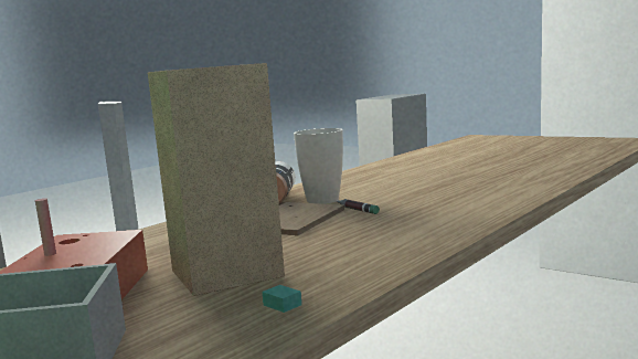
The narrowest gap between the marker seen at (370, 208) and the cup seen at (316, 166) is 2.3 centimeters.
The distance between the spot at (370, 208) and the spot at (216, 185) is 39.4 centimeters.
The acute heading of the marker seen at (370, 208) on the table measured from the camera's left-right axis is 54°.
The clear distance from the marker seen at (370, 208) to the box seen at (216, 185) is 25.9 centimeters.
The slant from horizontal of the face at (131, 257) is 90°.
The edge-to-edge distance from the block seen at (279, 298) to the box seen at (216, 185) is 6.5 centimeters.
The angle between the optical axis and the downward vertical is 80°.
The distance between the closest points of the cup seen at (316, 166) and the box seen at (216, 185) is 29.5 centimeters.
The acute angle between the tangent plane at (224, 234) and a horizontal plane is 90°.
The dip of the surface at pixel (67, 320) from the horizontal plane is 90°.
